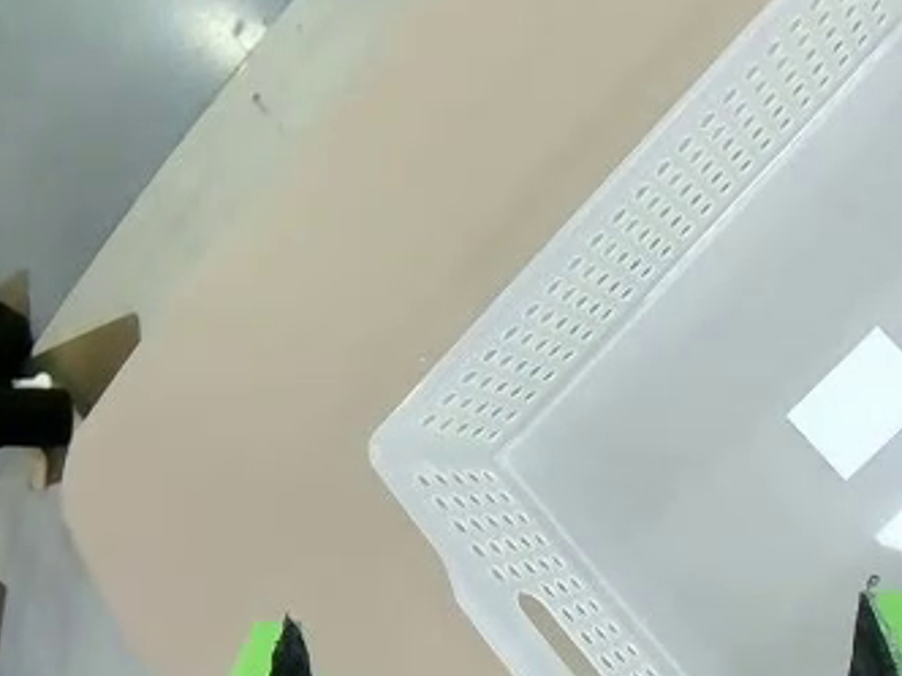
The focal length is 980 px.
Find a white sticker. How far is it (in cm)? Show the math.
Pixel: (870, 397)
Endpoints: (830, 372), (894, 435)
Size in pixels = sqrt((894 - 830)^2 + (435 - 372)^2) = 90 px
True size ≈ 3.5 cm
Distance from the camera = focal length * true size / size in pixels = 980 * 3.5 / 90 = 38.1 cm
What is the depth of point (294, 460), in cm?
47.5
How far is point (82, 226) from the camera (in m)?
1.829
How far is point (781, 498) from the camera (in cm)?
37.3
